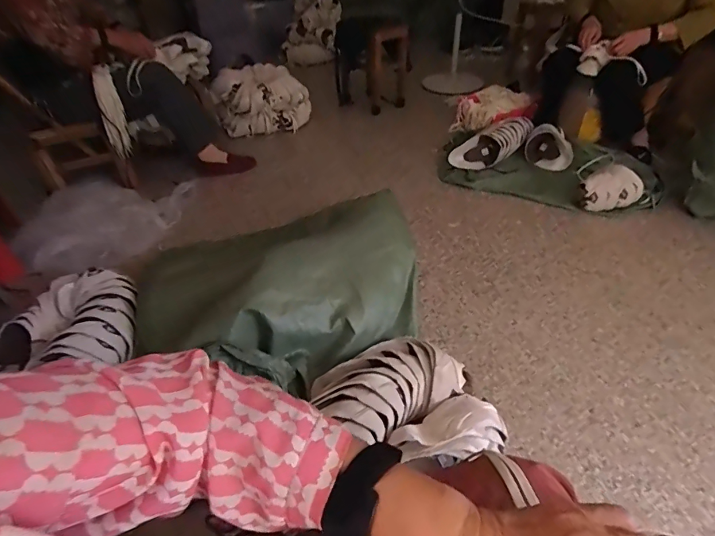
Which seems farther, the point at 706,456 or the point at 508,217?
the point at 508,217

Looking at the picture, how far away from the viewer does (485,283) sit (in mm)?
1226

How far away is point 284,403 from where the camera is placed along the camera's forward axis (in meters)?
0.299

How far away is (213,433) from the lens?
0.919 feet

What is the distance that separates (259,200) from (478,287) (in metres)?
0.832

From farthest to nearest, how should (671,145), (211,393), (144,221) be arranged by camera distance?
(671,145)
(144,221)
(211,393)

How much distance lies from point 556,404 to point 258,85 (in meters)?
1.505

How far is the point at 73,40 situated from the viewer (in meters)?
1.198

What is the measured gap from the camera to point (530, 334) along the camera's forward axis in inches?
42.69

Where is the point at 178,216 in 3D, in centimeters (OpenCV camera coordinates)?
(-60.8, -17.7, 145.2)

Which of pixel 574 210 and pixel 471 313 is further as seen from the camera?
pixel 574 210

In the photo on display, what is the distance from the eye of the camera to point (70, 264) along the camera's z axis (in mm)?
1348

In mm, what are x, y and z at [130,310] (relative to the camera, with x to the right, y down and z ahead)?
(-546, 103, 1027)

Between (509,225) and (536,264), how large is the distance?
19.7cm

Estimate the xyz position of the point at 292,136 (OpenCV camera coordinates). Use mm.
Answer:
(-273, -557, 1807)

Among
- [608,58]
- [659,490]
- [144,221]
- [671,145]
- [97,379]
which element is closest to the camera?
[97,379]

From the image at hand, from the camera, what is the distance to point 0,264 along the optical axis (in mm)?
1235

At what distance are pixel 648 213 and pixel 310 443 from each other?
159.1 centimetres

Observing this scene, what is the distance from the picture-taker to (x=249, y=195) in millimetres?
1527

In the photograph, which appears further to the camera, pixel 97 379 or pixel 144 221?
pixel 144 221

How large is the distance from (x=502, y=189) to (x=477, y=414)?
1.016 meters

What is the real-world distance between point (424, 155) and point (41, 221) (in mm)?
1356

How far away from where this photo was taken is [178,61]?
4.277 ft
